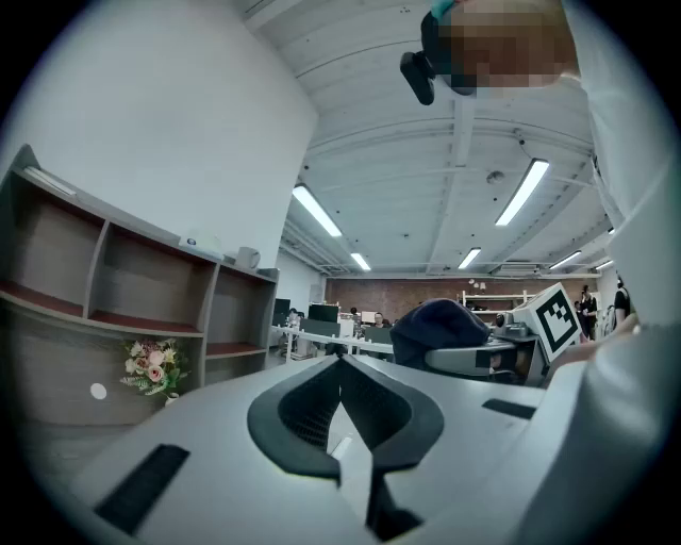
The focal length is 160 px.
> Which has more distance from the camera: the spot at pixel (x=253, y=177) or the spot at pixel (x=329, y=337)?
the spot at pixel (x=329, y=337)
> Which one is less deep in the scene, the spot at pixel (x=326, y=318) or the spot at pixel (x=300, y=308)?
the spot at pixel (x=326, y=318)
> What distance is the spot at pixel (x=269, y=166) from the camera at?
72 centimetres
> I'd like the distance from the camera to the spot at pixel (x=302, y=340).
296 centimetres
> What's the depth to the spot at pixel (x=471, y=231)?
259 centimetres
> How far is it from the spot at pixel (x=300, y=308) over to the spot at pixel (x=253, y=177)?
431 centimetres
